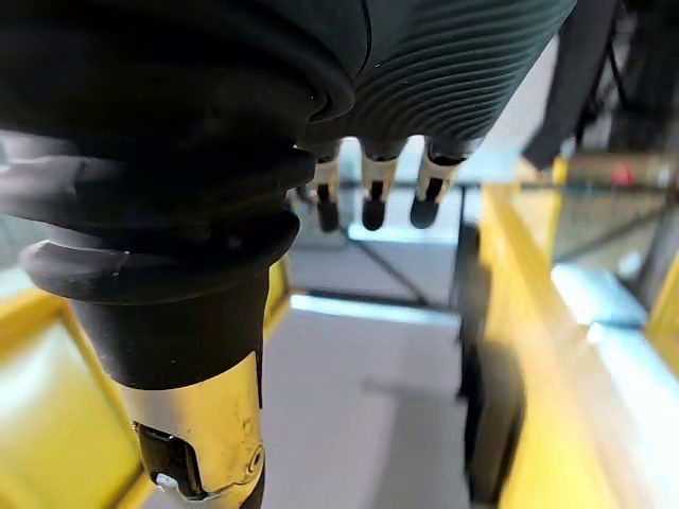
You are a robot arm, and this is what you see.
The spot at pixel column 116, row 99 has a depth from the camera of 0.041 m.
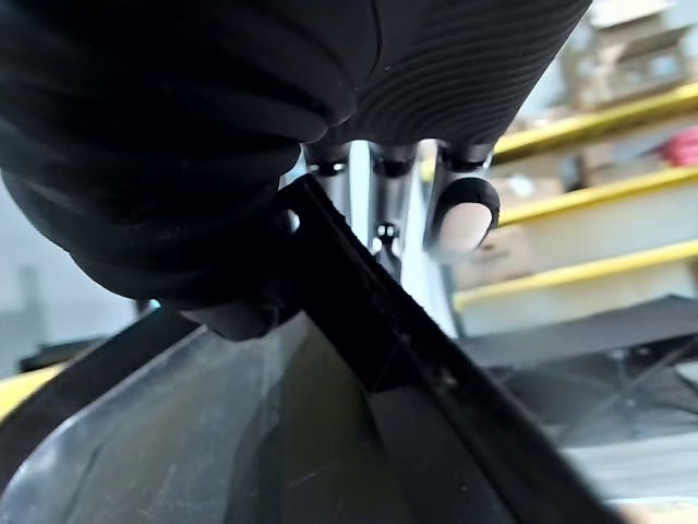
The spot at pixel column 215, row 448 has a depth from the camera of 0.084 m.
